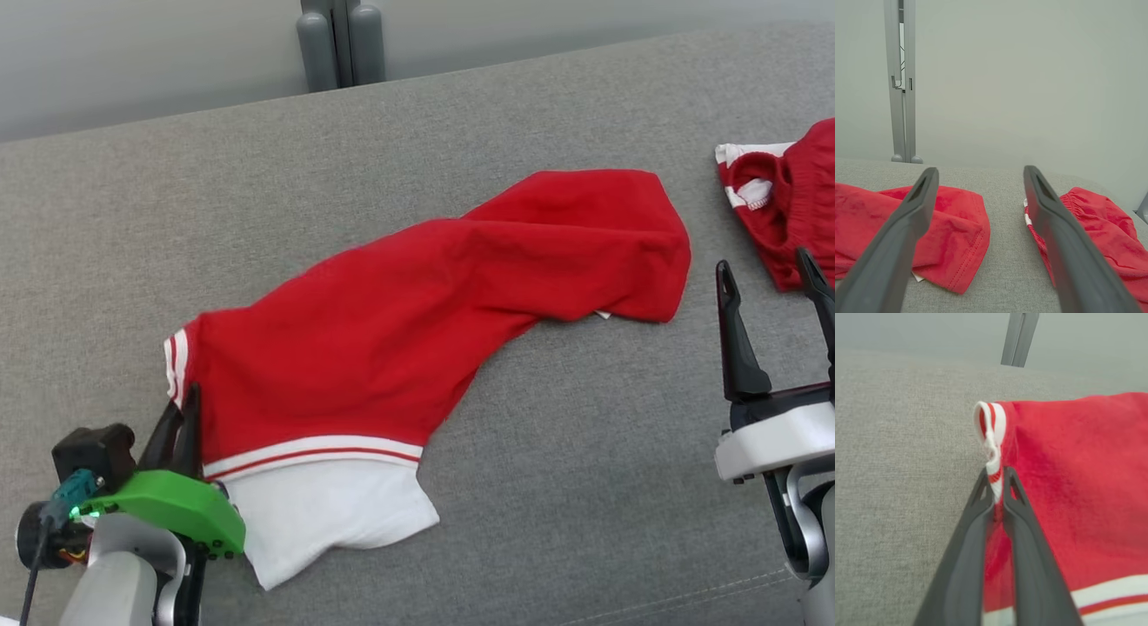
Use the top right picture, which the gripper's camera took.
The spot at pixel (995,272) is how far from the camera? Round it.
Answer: Somewhere near 24 centimetres.
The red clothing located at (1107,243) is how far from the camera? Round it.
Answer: Somewhere near 25 centimetres.
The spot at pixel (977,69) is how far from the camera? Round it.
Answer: Somewhere near 63 centimetres.
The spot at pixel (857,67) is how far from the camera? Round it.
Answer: Somewhere near 59 centimetres.
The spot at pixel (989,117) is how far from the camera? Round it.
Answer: Somewhere near 70 centimetres.
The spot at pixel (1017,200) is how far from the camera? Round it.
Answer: Somewhere near 38 centimetres.
